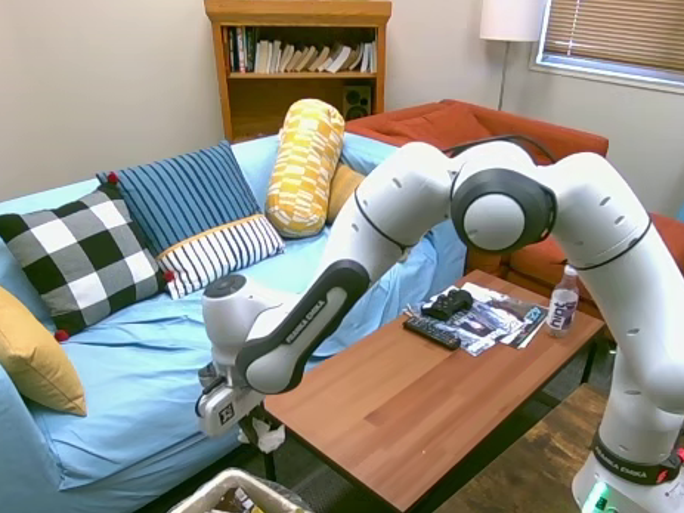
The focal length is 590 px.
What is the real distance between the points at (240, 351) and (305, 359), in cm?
15.0
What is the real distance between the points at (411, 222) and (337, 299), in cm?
14.3
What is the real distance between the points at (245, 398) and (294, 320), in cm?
26.7
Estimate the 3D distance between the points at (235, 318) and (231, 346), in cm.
5.3
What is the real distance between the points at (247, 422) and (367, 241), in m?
0.447
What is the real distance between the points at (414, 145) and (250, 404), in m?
0.533
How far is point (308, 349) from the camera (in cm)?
83.4
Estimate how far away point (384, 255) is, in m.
0.798
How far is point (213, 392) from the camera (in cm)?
96.4
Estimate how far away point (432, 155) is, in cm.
74.3
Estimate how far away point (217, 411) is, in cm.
96.6
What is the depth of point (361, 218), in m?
0.782
